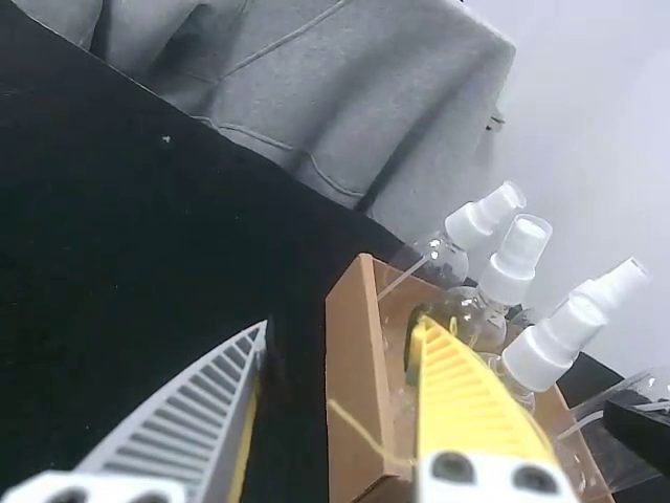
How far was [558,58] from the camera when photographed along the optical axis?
89.2cm

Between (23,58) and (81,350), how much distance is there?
0.950 ft

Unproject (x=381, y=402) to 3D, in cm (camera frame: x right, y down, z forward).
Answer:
(2.7, 7.4, 22.6)

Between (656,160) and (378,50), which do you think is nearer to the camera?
(378,50)

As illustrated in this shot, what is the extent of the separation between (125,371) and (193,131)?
273mm

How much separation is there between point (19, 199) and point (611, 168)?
92.7 cm

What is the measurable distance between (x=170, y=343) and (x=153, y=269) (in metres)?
0.056

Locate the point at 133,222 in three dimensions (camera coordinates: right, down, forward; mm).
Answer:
(-127, -16, 316)

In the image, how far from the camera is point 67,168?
322 millimetres

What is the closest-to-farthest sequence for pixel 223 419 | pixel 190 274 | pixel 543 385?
pixel 223 419, pixel 543 385, pixel 190 274

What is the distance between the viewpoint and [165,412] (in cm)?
9.1

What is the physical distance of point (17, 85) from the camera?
1.181 feet

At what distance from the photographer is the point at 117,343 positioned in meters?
0.245

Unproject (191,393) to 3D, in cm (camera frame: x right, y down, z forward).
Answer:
(-2.7, 3.0, 9.7)

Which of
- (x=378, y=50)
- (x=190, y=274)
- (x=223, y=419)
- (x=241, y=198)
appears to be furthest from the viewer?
(x=378, y=50)

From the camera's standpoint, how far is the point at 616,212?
88.2cm

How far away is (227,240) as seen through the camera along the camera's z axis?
1.160 ft

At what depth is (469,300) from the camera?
0.247 meters

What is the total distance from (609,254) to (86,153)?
909 mm

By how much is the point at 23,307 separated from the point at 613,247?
958 millimetres

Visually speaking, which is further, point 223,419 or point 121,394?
point 121,394

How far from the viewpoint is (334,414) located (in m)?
0.262

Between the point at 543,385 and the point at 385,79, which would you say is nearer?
the point at 543,385
